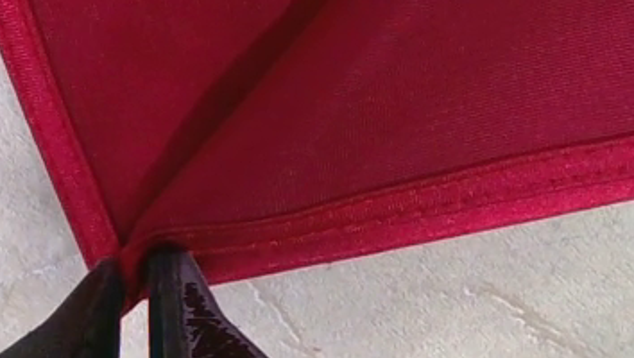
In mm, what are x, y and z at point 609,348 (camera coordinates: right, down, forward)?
(67, 39, 195)

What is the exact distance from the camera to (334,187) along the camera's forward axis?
151mm

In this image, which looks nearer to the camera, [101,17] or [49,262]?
[101,17]

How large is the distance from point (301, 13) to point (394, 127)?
28mm

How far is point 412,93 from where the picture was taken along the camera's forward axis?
0.14 metres

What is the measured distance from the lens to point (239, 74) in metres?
0.14

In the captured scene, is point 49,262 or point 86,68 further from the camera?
point 49,262

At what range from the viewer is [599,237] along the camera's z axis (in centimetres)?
17.5

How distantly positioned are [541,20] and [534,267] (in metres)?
0.06

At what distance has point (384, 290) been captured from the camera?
0.17 meters

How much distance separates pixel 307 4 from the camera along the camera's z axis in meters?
0.14

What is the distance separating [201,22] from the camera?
0.435ft

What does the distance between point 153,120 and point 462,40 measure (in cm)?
5.7

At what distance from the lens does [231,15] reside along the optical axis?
0.13 m

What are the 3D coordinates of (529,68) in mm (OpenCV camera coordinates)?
(38, -20, 147)

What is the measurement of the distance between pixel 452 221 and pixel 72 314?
81mm

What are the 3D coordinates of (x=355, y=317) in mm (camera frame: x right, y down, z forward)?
(8, 31, 176)

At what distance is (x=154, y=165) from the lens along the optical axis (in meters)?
0.14

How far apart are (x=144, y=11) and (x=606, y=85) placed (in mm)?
86

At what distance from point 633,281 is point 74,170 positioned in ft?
0.41
